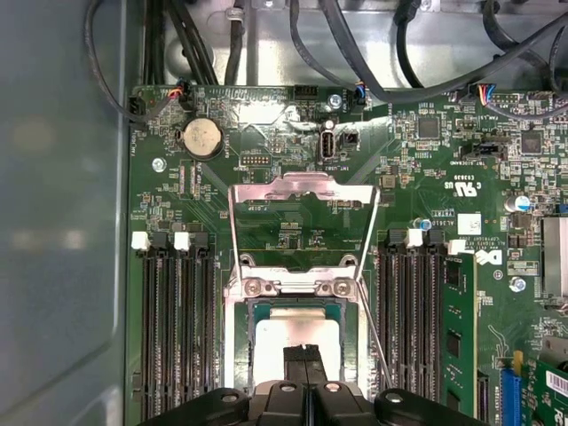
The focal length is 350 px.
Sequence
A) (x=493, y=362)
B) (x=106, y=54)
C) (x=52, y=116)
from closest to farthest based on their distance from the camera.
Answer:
(x=52, y=116) < (x=106, y=54) < (x=493, y=362)

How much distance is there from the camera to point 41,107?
0.402ft

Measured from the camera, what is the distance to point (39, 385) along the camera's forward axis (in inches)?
4.81

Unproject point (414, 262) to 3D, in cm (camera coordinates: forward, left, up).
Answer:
(18.5, -7.0, -2.4)

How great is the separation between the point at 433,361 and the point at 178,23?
23.3cm

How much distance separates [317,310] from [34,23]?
166 millimetres

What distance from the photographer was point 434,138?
0.630ft

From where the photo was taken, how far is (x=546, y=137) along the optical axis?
19.3 centimetres

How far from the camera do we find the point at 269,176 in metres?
0.190

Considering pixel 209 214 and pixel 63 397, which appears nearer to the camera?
pixel 63 397

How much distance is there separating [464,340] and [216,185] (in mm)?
144

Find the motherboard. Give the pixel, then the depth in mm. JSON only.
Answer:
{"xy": [398, 169], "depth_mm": 191}

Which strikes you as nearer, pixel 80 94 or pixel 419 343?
pixel 80 94

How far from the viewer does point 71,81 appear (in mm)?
140

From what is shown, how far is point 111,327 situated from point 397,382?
0.492 feet

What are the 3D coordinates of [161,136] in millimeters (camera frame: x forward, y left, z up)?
(189, 65, 43)

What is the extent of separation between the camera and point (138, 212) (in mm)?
187

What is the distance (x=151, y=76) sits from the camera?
20.4 cm
